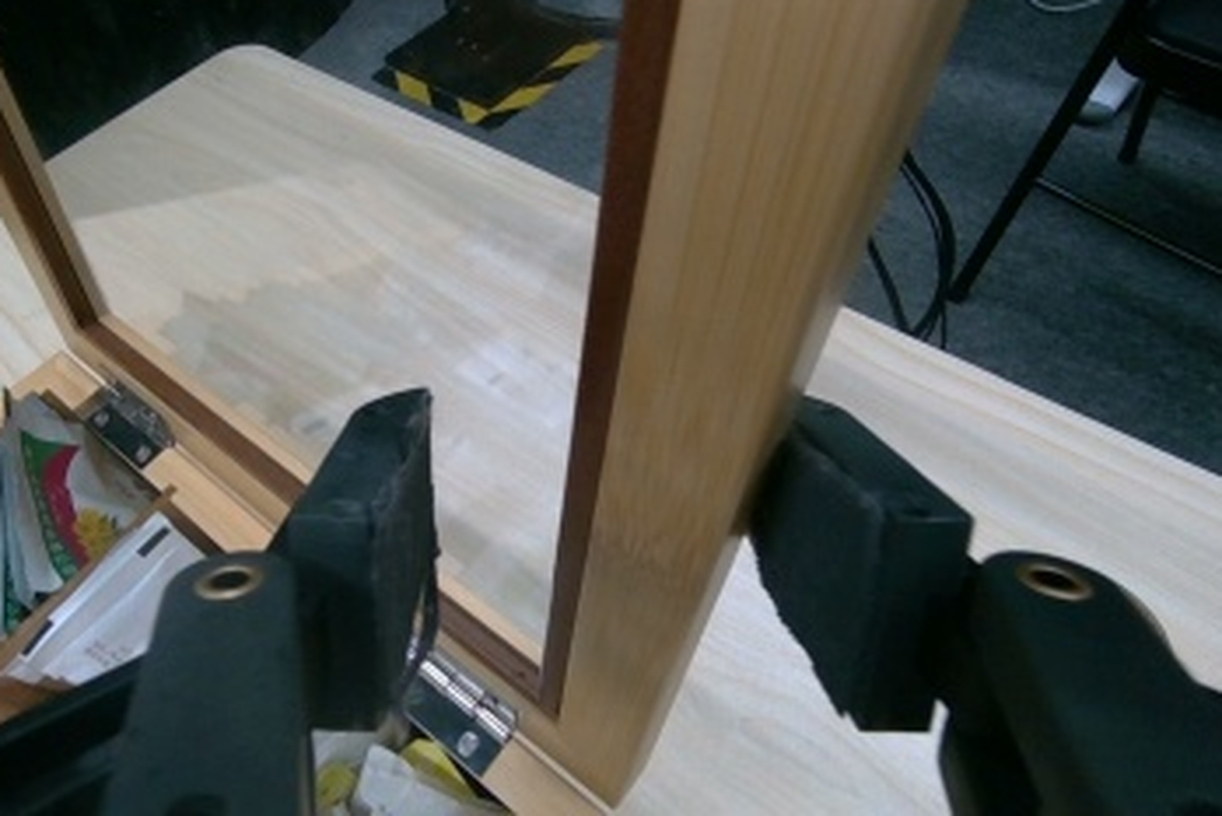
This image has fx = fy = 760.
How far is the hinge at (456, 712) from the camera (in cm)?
17.4
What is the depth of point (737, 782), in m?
0.23
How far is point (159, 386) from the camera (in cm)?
22.8
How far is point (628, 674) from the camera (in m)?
0.12
